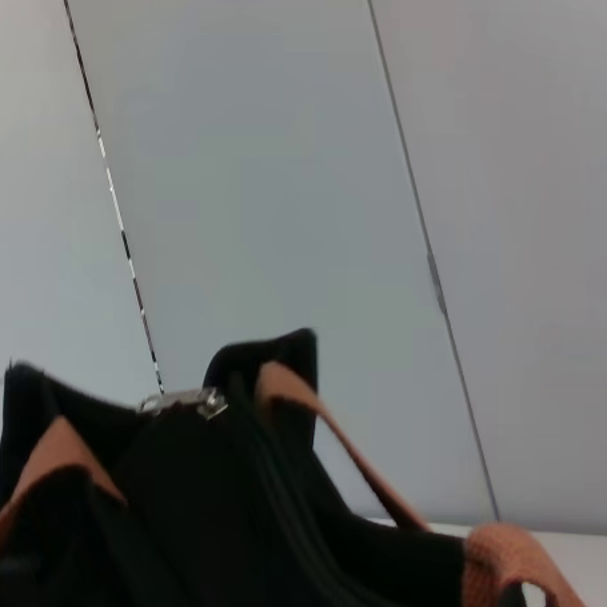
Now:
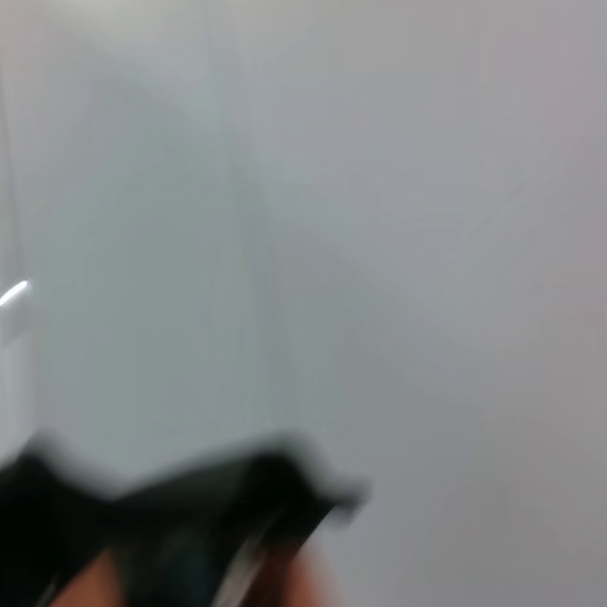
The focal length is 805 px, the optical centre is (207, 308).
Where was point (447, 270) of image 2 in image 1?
out of view
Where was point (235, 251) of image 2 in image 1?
out of view
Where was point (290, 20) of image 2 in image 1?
out of view
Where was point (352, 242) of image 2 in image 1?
out of view
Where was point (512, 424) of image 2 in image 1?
out of view
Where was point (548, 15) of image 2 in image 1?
out of view
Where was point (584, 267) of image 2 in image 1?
out of view
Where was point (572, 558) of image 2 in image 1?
out of view
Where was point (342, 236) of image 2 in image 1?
out of view
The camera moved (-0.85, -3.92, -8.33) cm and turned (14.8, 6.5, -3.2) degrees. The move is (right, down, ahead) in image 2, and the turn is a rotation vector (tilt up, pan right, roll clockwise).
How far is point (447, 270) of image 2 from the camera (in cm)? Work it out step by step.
In image 1: out of view, so can't triangulate
Estimated depth: about 49.9 cm
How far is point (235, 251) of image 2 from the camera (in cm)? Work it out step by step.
In image 1: out of view, so can't triangulate
Estimated depth: about 58.8 cm
